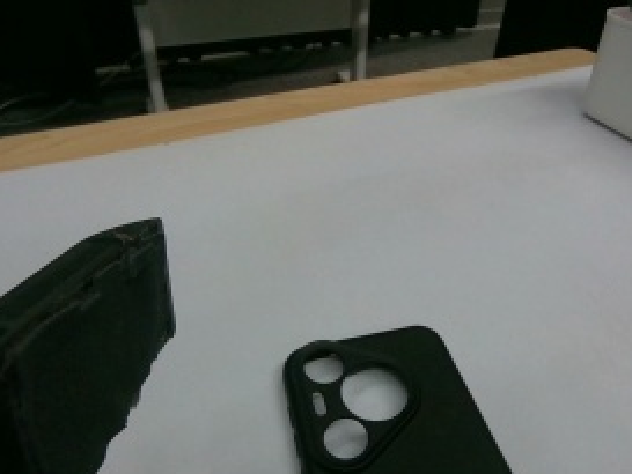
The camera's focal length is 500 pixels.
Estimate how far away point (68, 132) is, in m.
0.418
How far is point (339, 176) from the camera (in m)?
0.362
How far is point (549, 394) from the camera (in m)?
0.230
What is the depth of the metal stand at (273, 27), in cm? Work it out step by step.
True size ≈ 76.4 cm
Opposite edges: (137, 27), (366, 27)
Apparent size = 366 - 137 = 229 px
Depth = focal length * true size / apparent size = 500 * 76.4 / 229 = 166.8 cm
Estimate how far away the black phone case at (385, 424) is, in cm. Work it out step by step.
True size ≈ 7.4 cm
Opposite edges: (298, 439), (478, 410)
Apparent size = sqrt((478 - 298)^2 + (439 - 410)^2) = 182 px
Depth = focal length * true size / apparent size = 500 * 7.4 / 182 = 20.3 cm
